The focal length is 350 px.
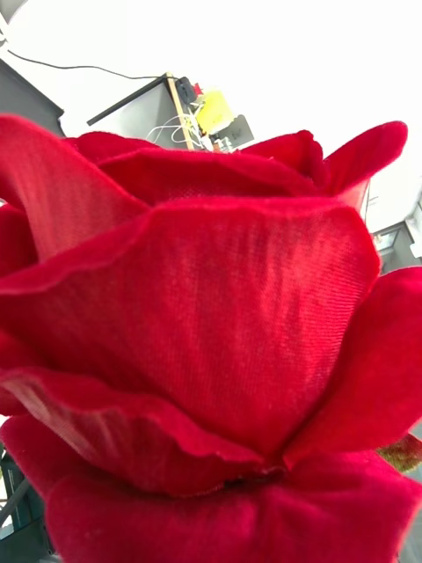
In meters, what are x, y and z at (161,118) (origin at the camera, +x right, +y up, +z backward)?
(-0.316, 1.084, -2.275)

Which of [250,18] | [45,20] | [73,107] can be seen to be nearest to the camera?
[45,20]

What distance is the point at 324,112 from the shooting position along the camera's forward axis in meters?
2.509

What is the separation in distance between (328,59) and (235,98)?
60.1 centimetres

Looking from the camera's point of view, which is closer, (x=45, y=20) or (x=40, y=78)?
(x=45, y=20)

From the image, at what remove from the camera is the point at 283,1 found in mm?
1716

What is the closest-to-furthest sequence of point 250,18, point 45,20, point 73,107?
point 45,20 < point 250,18 < point 73,107

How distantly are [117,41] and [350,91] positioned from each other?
5.227ft

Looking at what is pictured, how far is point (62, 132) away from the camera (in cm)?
200.6

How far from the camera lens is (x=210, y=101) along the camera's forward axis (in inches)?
82.76

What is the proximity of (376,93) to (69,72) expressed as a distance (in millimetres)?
2052

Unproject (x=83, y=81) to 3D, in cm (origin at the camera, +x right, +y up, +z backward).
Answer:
(-68.9, 110.6, -188.2)

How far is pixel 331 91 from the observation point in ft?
7.653

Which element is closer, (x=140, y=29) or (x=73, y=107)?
(x=140, y=29)

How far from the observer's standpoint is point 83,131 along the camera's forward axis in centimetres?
205.0

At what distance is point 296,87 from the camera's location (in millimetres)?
2246

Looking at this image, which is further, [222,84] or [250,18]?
[222,84]

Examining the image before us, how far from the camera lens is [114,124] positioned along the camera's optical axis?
88.21 inches

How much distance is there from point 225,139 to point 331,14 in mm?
897

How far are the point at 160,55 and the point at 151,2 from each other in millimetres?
270

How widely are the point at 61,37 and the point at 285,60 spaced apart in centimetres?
123.8

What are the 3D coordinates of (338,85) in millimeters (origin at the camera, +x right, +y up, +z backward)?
(875, 1324, -2304)

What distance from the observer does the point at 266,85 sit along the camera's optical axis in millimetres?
2183
